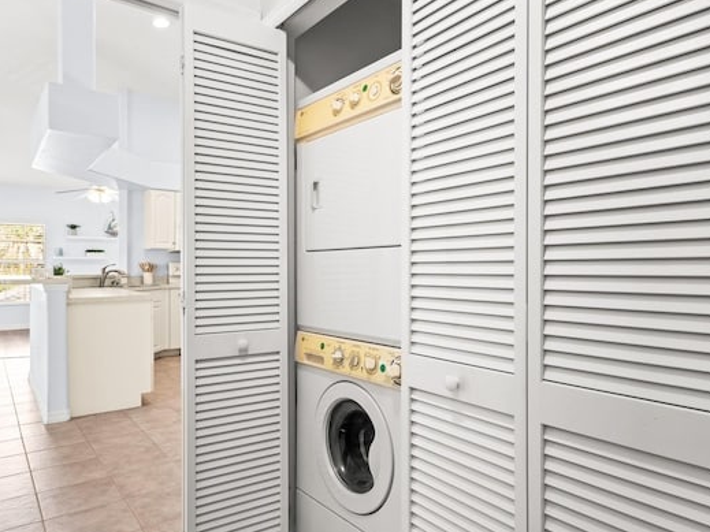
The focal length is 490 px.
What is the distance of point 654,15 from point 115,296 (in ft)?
13.4

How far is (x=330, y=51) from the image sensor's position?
225cm

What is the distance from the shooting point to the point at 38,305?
4238 mm

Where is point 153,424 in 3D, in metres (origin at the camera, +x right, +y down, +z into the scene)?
(-1.52, 1.20, 3.70)

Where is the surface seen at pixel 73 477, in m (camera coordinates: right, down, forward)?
(-1.59, 1.20, 2.74)

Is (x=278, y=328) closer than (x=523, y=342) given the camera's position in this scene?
No

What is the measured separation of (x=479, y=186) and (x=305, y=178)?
95 cm

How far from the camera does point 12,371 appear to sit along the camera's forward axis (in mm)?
5603

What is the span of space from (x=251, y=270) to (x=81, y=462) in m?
2.03

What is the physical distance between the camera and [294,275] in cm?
205

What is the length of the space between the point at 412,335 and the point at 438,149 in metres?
0.50

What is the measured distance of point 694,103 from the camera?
0.81m

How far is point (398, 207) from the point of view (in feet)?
5.07

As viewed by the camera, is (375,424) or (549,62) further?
(375,424)

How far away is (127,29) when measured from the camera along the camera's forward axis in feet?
14.4

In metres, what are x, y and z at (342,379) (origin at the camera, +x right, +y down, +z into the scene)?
(-0.04, 0.41, 1.78)

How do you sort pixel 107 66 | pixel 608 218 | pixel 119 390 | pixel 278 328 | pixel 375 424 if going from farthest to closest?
pixel 107 66 → pixel 119 390 → pixel 278 328 → pixel 375 424 → pixel 608 218

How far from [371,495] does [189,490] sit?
66 centimetres

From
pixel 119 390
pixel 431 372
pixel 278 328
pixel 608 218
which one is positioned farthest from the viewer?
pixel 119 390

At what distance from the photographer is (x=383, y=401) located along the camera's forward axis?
1611 millimetres

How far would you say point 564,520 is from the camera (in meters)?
0.99

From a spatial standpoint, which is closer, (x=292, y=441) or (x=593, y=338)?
(x=593, y=338)

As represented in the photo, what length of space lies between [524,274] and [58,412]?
3893 mm
